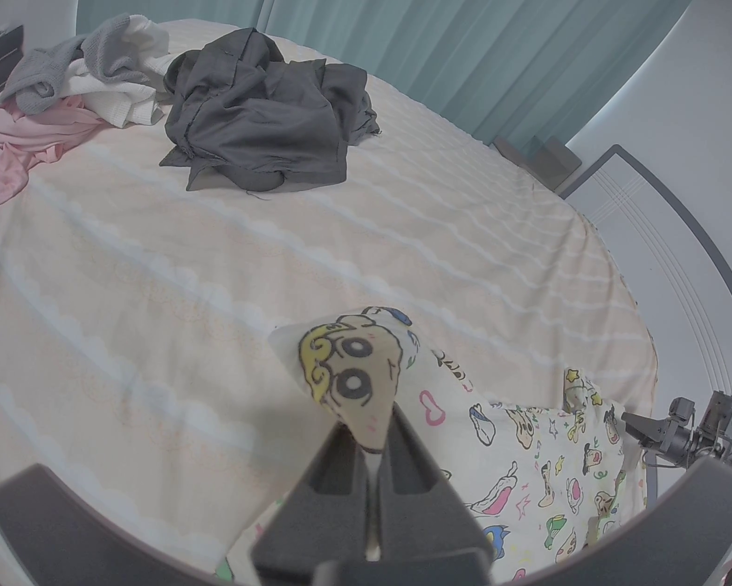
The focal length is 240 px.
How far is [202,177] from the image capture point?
19.8cm

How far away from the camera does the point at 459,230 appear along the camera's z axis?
13.80 inches

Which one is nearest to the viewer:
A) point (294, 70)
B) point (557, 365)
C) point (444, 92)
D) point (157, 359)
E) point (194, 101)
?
point (157, 359)

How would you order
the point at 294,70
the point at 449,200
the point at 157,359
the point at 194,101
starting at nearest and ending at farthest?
the point at 157,359
the point at 194,101
the point at 294,70
the point at 449,200

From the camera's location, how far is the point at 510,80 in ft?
2.663

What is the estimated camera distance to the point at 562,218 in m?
0.549

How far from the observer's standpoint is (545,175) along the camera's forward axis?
3.349 feet

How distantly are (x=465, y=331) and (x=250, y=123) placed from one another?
0.308 meters

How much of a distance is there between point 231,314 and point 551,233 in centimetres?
70.5

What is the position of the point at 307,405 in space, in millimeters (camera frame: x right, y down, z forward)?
(-40, 76, 154)

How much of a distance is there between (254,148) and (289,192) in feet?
0.195

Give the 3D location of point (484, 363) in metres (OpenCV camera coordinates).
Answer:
(0.126, 0.077, 0.238)

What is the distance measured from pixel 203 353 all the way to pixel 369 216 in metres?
0.219

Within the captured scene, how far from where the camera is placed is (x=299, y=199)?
0.242 m

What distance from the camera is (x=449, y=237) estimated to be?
32.6 cm

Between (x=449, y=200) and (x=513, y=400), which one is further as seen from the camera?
(x=449, y=200)

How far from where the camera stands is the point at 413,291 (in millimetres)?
245

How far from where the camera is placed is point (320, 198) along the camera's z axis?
10.10 inches

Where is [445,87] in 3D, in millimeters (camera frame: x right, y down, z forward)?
(389, -1008, 913)

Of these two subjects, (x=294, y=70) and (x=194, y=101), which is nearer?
(x=194, y=101)

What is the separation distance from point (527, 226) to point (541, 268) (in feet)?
0.527

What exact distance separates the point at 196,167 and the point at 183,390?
7.76 inches

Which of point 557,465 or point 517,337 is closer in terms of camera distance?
point 557,465
